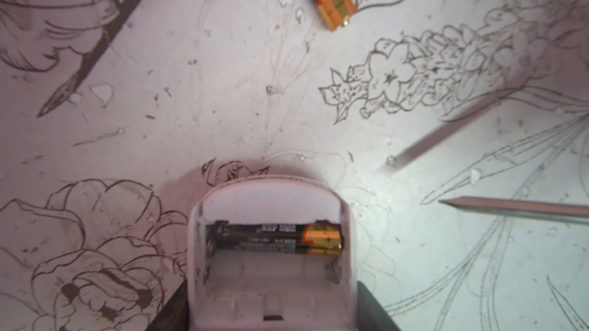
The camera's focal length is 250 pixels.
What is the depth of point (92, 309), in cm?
10.2
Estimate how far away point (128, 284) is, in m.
0.102
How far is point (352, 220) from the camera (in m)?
0.084
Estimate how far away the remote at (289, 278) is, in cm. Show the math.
Real size ≈ 5.5 cm
Opposite edges: (187, 278), (355, 278)
Size in pixels = 355 - 187 = 168 px
Distance from the camera = focal length × real size / size in pixels = 250 × 5.5 / 168 = 8.2 cm
